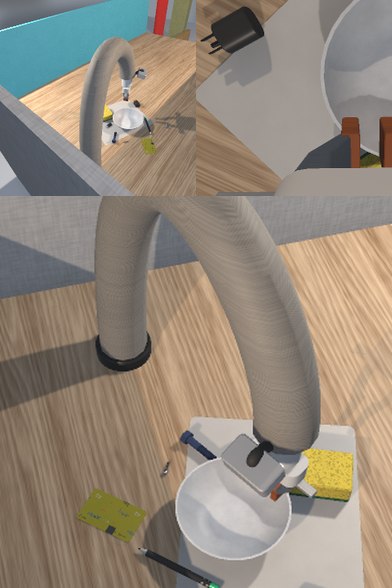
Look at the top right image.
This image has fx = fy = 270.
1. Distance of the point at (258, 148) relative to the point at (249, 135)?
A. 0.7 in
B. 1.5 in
A
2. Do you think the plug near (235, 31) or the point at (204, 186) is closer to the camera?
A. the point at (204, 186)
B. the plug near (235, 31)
B
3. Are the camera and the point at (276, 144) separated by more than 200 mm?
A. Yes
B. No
A
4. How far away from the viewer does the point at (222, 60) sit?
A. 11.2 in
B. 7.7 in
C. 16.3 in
A
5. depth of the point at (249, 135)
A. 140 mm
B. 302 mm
B
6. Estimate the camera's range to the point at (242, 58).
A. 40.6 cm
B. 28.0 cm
B
